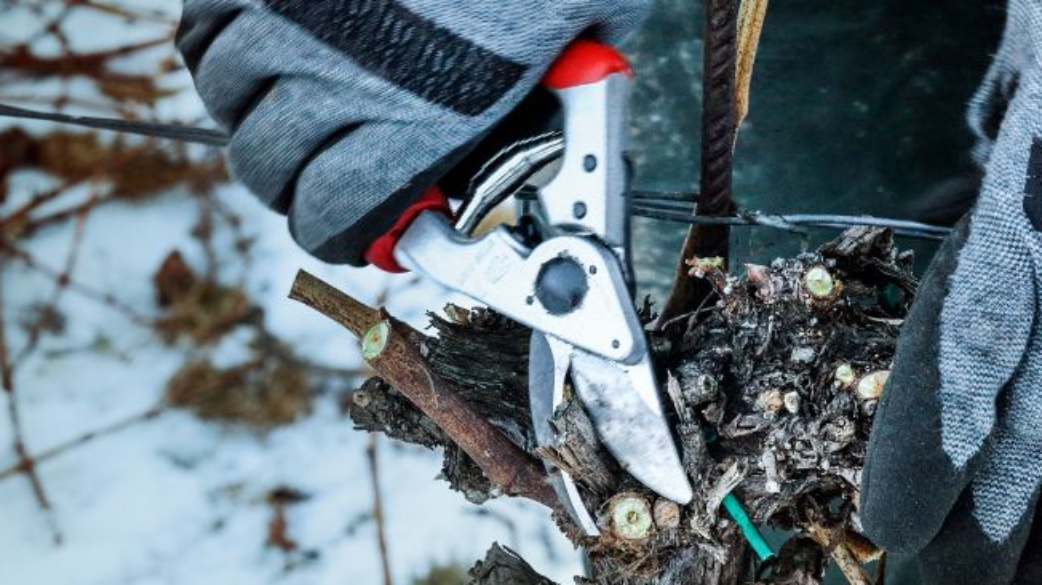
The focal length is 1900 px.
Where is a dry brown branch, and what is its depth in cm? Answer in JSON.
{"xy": [3, 357], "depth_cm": 99.3}
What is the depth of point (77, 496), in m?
0.964
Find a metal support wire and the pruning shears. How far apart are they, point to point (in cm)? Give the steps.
Metal support wire: pixel (767, 219), depth ~ 58.4 cm
Pruning shears: pixel (566, 270), depth ~ 53.6 cm
Offset across the image ~ 6.3 cm
Depth offset = 58.4 - 53.6 = 4.8 cm
Distance = sqrt(offset across the image**2 + depth offset**2) = sqrt(6.3**2 + 4.8**2) = 7.9 cm
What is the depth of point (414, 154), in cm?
52.3
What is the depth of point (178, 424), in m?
0.994
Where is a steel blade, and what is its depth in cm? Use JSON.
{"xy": [544, 409], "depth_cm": 55.4}
